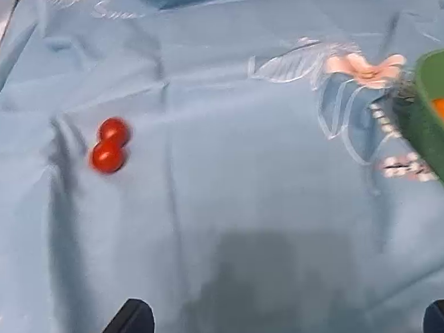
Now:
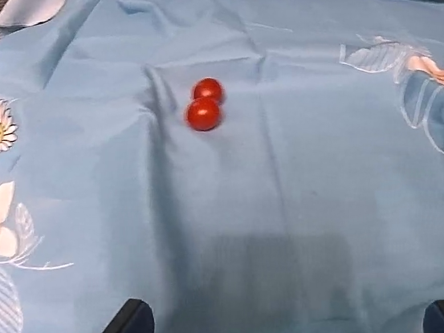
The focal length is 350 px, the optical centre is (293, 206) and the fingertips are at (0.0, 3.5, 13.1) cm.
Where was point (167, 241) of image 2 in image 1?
[64, 297]
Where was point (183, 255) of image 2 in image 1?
[82, 308]
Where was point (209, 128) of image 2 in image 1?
[114, 169]
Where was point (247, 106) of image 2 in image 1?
[152, 140]
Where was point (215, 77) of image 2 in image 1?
[119, 115]
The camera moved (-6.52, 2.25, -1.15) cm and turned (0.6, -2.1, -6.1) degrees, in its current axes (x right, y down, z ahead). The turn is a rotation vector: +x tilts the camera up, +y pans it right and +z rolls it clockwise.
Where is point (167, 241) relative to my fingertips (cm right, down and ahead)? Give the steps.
In image 1: (64, 297)
Lens distortion: too large to triangulate
Depth by eye ≈ 19.3 cm
Right of the camera ≈ -7.3 cm
Down from the camera ≈ 2.0 cm
From the fingertips = (right, down, depth) - fingertips = (-7.3, 2.0, 19.3) - (0.0, 3.5, 13.1) = (-7.3, -1.5, 6.2) cm
Is that point where the fingertips would close? no
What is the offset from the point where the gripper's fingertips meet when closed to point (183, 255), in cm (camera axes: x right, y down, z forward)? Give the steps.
In image 1: (82, 308)
Lens distortion: too large to triangulate
Depth by eye ≈ 20.4 cm
Right of the camera ≈ -6.7 cm
Down from the camera ≈ 3.0 cm
From the fingertips = (right, down, depth) - fingertips = (-6.7, 3.0, 20.4) - (0.0, 3.5, 13.1) = (-6.7, -0.5, 7.3) cm
Is that point where the fingertips would close? no
